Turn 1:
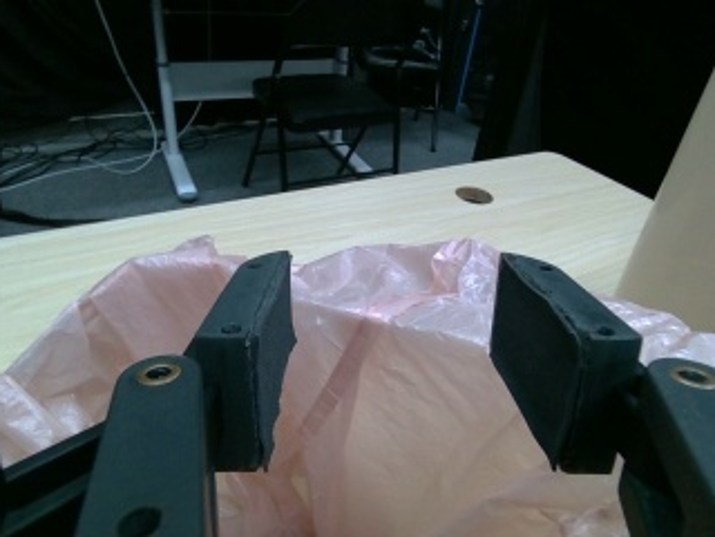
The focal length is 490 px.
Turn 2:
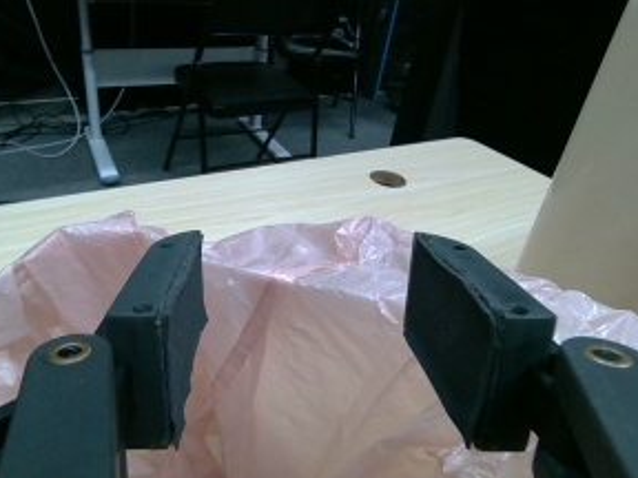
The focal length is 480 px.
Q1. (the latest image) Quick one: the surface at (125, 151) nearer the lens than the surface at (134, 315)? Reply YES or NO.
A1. NO

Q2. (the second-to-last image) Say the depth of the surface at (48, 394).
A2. 0.6 ft

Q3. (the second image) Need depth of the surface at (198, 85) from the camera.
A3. 5.0 ft

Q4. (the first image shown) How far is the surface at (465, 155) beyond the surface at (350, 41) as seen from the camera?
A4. 3.2 ft

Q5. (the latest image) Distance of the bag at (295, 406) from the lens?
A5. 0.6 ft

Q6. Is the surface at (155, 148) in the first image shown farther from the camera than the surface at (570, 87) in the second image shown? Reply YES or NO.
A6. YES

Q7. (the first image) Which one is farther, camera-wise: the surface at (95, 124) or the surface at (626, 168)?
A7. the surface at (95, 124)

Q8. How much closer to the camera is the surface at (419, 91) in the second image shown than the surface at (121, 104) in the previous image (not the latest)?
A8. 1.0 ft

